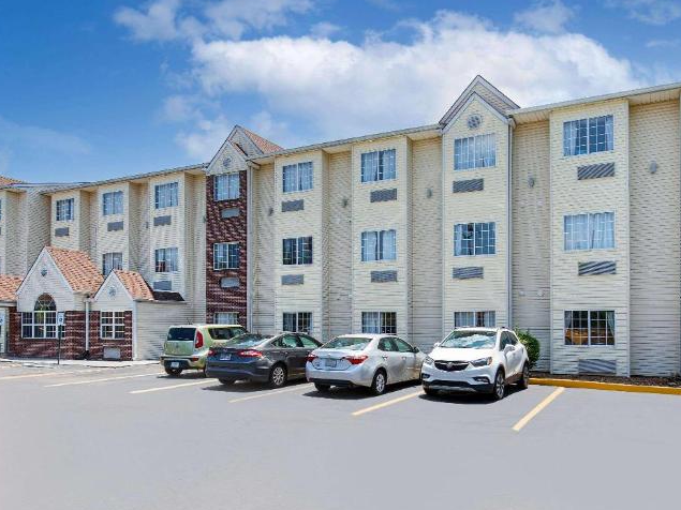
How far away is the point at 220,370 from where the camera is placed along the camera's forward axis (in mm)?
15407

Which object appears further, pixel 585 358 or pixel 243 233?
pixel 243 233

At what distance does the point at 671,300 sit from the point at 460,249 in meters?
7.47

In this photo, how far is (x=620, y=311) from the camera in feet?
57.2

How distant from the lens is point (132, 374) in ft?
66.2

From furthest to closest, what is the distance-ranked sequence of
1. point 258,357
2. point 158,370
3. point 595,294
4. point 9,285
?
point 9,285 > point 158,370 > point 595,294 > point 258,357

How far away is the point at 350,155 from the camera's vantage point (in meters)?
24.4

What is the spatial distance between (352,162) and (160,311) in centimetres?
1156

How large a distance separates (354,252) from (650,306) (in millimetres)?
11535

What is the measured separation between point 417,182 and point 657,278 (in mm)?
9690

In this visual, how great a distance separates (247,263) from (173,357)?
8.15m

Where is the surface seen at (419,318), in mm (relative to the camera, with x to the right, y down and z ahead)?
(3182, 2538, 21650)

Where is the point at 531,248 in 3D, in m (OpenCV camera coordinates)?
(7.03, -0.27, 19.73)

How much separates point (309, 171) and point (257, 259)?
4780mm

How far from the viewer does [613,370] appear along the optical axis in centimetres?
1728

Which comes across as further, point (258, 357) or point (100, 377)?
point (100, 377)

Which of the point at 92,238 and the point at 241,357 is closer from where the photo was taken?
the point at 241,357

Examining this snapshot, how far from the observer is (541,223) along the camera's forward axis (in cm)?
1964

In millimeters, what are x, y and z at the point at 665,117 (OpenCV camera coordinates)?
(10968, -4672, 17905)

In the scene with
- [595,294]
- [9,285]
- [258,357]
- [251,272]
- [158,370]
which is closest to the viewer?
[258,357]

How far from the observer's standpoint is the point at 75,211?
1283 inches

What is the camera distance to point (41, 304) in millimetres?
28851

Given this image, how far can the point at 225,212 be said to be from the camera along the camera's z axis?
2726 centimetres
